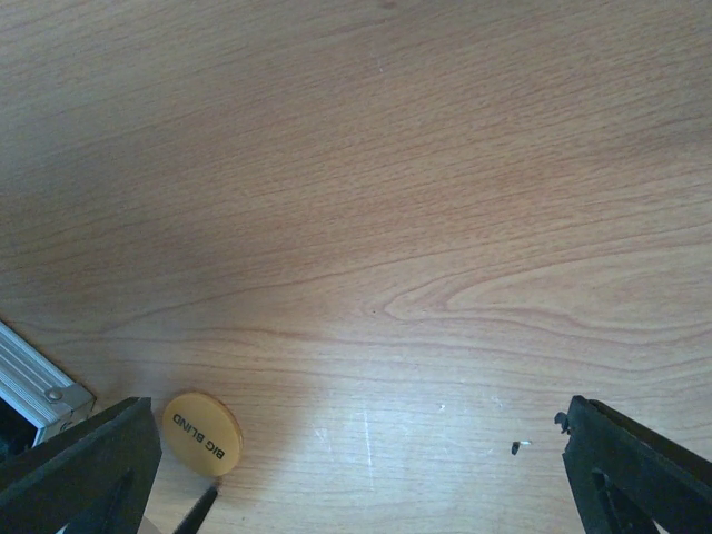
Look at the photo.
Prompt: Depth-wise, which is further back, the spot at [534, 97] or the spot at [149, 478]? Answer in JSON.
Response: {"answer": "spot at [534, 97]"}

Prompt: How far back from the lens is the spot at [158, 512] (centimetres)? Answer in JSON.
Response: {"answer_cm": 26.3}

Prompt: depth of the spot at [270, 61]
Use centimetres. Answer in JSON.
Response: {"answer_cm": 18.0}

